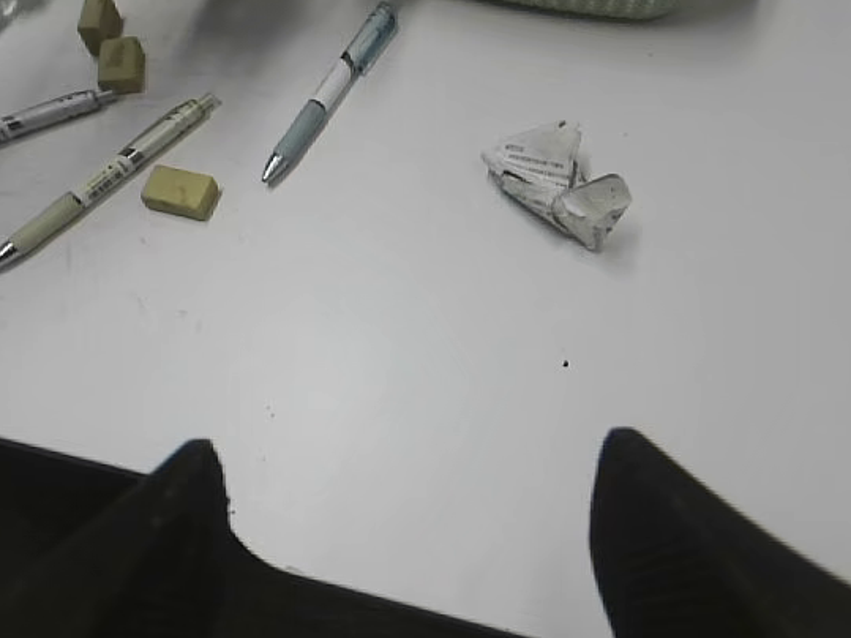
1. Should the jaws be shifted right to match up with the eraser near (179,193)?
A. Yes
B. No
B.
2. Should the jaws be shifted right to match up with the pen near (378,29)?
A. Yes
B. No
B.
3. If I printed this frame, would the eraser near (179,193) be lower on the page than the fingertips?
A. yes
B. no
B.
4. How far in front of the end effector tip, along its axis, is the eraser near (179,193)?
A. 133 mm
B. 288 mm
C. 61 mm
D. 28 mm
B.
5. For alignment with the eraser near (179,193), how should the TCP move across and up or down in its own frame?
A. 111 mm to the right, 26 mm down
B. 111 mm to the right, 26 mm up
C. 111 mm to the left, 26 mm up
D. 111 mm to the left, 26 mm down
D.
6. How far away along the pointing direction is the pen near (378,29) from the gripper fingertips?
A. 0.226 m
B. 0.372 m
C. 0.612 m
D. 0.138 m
B.
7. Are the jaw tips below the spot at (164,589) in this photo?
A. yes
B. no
B.
